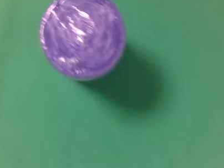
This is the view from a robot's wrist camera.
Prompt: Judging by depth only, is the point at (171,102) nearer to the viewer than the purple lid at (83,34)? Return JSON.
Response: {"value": false}

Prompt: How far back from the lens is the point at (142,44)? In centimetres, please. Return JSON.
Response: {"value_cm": 36.7}

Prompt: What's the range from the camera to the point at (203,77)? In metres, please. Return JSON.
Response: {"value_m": 0.372}

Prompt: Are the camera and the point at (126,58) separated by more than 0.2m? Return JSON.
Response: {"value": true}

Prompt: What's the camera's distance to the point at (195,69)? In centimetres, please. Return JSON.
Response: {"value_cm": 37.2}

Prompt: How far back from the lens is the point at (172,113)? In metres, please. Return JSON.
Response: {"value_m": 0.369}

